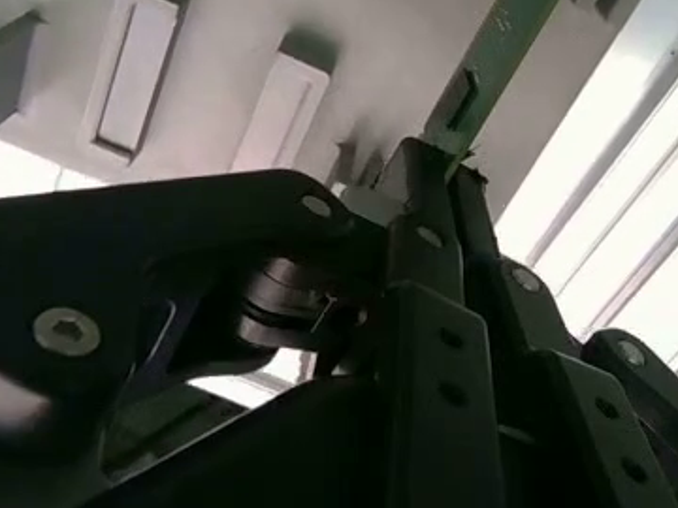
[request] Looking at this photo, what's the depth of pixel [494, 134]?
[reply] about 0.238 m
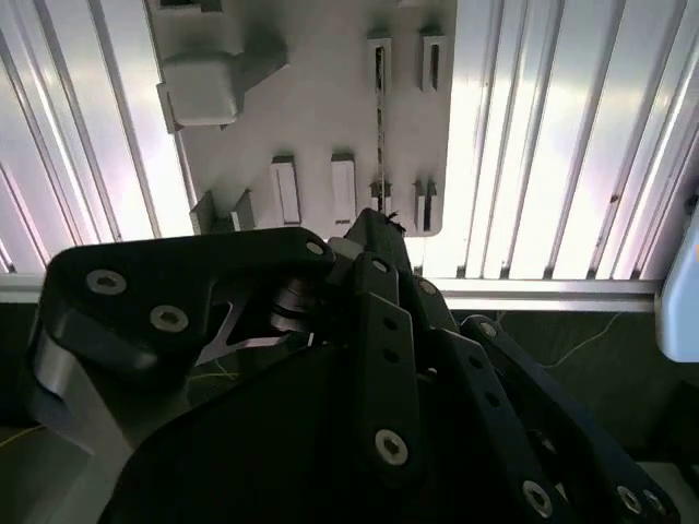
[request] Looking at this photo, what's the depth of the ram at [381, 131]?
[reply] about 0.322 m
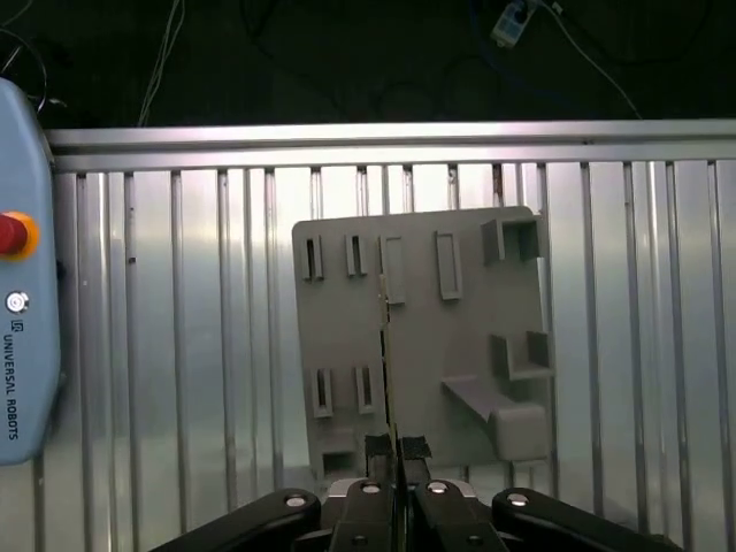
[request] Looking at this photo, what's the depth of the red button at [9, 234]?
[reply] about 0.319 m
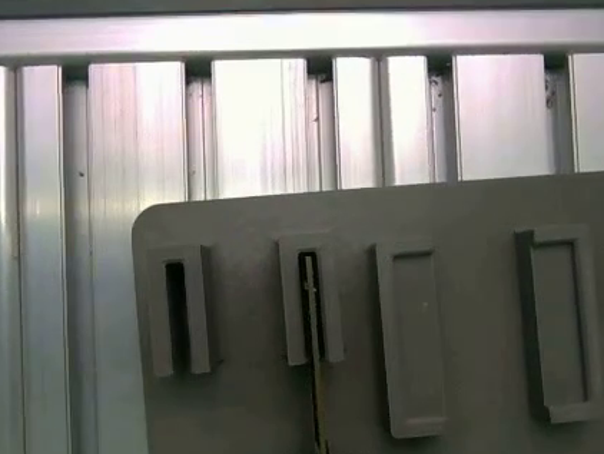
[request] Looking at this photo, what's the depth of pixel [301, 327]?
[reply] about 0.156 m
